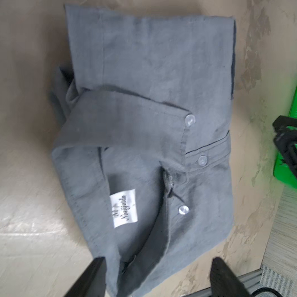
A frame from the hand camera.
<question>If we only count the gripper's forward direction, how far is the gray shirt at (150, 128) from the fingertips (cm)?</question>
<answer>8.9 centimetres.</answer>
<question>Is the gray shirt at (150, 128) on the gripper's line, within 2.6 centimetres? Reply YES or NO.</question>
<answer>NO.</answer>
